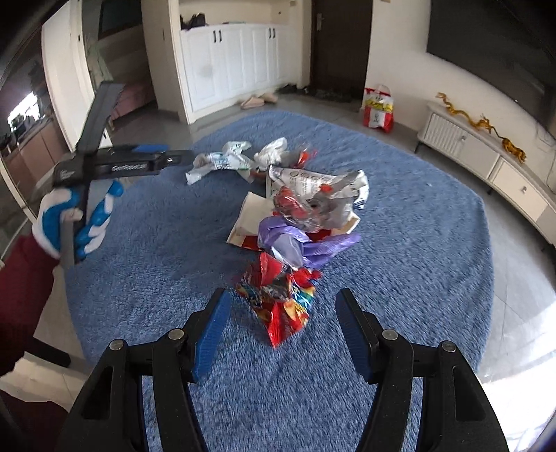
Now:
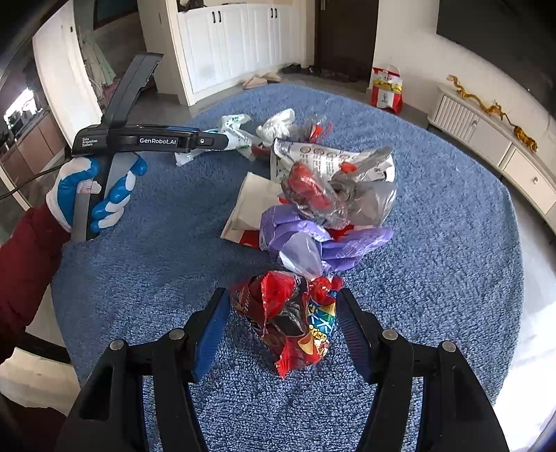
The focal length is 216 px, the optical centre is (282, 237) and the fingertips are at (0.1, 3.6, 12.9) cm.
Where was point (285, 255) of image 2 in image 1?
[276, 249]
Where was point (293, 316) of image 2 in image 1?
[281, 295]
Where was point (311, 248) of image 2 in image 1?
[294, 245]
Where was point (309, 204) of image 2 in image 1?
[292, 214]
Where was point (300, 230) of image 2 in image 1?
[286, 232]
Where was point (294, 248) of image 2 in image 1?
[282, 244]
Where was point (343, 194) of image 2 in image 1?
[318, 208]
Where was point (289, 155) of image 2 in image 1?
[281, 178]
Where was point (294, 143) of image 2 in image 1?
[284, 169]
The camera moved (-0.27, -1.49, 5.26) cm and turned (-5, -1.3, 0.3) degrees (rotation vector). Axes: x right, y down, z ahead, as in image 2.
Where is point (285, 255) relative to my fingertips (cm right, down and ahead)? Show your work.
Match in image 1: (276, 249)
Lens distortion: small
Without the rotation = (276, 249) rotated by (5, 1.3, -0.3) degrees = (281, 230)
Disparity in y = 230 - 255 = -25 px
Pixels from centre = 230 - 237 = -7 px
Depth = (focal length · move down - pixels from centre · move ahead) / disparity = (216 · (-1.49) - (-7) · 5.26) / (-25) = (-321.84 - (-36.82)) / (-25) = -285.02 / (-25) = 11.4 cm
Right of the camera = (x - centre x) · depth / focal length = (285 - 282) · 11.4 / 216 = 0.2 cm
Down from the camera = (y - centre y) · depth / focal length = (255 - 237) · 11.4 / 216 = 1.0 cm
From the fingertips = (right, down, depth) - fingertips = (0.2, 1.0, 11.4) - (0.1, 3.6, 12.9) = (0.1, -2.6, -1.5) cm
Between the fingers? no
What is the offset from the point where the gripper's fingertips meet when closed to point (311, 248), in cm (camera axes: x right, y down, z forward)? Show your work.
Match in image 1: (294, 245)
Lens distortion: small
Without the rotation = (294, 245) rotated by (5, 1.3, -0.3) degrees = (299, 226)
Disparity in y = 226 - 248 = -22 px
Pixels from centre = 226 - 237 = -11 px
Depth = (focal length · move down - pixels from centre · move ahead) / disparity = (216 · (-1.49) - (-11) · 5.26) / (-22) = (-321.84 - (-57.86)) / (-22) = -263.98 / (-22) = 12.0 cm
Right of the camera = (x - centre x) · depth / focal length = (311 - 282) · 12.0 / 216 = 1.6 cm
Down from the camera = (y - centre y) · depth / focal length = (248 - 237) · 12.0 / 216 = 0.6 cm
From the fingertips = (right, down, depth) - fingertips = (1.6, 0.6, 12.0) - (0.1, 3.6, 12.9) = (1.5, -3.0, -0.9) cm
Between the fingers? no
